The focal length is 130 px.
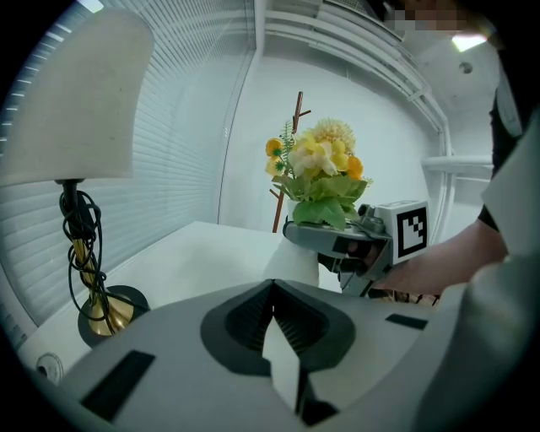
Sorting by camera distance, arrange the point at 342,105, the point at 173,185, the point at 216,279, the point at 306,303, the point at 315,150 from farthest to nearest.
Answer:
the point at 342,105
the point at 173,185
the point at 216,279
the point at 315,150
the point at 306,303

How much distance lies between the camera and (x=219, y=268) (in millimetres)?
328

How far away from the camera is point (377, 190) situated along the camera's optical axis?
1333 mm

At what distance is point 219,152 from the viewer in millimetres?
830

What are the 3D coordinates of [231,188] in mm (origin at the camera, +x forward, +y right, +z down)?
(1242, -395, -278)

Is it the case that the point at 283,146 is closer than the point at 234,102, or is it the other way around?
the point at 283,146

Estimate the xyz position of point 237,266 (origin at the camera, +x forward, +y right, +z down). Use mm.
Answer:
(357, -98, 150)

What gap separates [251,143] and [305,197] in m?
1.248

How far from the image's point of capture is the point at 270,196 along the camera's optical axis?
1.286m

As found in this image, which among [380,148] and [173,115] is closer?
[173,115]

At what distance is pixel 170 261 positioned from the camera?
0.971ft

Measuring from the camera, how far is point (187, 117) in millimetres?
401

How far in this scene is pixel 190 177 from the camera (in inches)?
21.68

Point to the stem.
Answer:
[81, 227]

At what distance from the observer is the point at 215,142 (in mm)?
726

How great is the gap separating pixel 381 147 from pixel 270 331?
208.3cm

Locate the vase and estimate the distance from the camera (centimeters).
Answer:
[295, 266], 18.0 centimeters

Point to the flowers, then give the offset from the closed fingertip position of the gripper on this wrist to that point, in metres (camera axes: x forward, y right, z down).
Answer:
(316, 164), offset (0.030, 0.047, -0.114)

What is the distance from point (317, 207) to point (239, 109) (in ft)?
4.128

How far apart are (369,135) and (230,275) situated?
1.958 m
